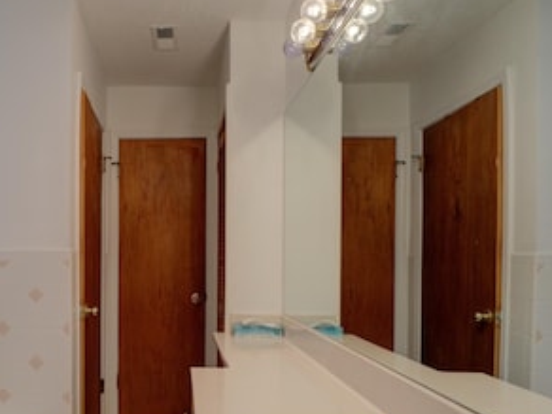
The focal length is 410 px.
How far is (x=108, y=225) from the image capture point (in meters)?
2.47

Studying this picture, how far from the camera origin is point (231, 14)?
205cm

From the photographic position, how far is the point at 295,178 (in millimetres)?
1882

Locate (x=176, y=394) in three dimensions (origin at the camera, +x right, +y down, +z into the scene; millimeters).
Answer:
(-645, 1209, 2430)

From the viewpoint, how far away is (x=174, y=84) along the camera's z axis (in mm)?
2681

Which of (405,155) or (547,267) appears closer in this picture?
(547,267)

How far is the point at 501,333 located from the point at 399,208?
1.48 feet

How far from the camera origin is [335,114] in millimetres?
1573

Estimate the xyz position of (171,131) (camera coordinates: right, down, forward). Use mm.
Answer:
(-721, -482, 2664)

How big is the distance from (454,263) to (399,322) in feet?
0.83

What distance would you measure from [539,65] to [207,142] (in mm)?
2055

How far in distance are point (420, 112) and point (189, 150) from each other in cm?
170

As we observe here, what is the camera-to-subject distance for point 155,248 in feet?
8.27

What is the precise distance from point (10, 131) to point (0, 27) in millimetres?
456

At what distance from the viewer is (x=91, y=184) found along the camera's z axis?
6.42 ft

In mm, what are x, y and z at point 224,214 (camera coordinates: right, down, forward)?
(-310, 50, 2193)

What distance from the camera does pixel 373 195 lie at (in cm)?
137

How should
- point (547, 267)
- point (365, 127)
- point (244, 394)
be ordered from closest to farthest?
point (547, 267) < point (244, 394) < point (365, 127)

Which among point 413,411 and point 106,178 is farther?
point 106,178

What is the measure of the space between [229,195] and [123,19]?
97cm

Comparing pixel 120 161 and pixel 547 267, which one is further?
pixel 120 161

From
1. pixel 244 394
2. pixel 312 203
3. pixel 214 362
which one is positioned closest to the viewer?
pixel 244 394

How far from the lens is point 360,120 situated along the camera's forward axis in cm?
144
